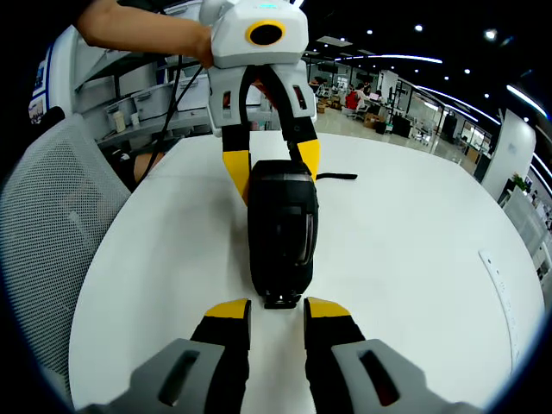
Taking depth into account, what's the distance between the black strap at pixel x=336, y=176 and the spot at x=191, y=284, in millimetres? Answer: ~250 mm
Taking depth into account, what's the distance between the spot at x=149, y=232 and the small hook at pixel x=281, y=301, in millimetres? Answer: ~167 mm
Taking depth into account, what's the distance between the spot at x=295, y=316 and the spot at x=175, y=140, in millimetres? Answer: ~1550 mm
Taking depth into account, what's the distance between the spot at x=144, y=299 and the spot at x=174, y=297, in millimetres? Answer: ~33 mm
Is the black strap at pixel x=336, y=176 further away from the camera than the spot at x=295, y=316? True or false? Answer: true
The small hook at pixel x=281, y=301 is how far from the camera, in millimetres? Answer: ~117 mm
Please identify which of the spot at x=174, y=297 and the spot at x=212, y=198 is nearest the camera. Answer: the spot at x=174, y=297
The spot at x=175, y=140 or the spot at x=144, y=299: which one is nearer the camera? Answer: the spot at x=144, y=299
